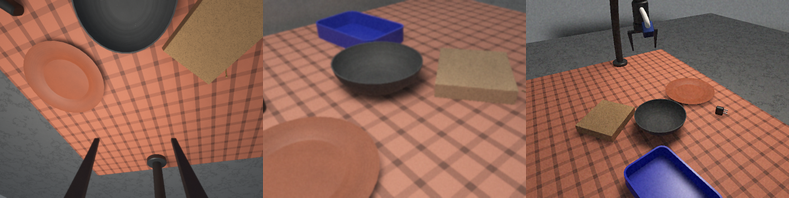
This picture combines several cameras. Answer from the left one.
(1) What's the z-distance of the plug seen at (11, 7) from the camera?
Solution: Around 27.1 centimeters.
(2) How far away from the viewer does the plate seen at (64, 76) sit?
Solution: Around 39.0 centimeters.
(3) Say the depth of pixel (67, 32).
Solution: Around 32.5 centimeters.
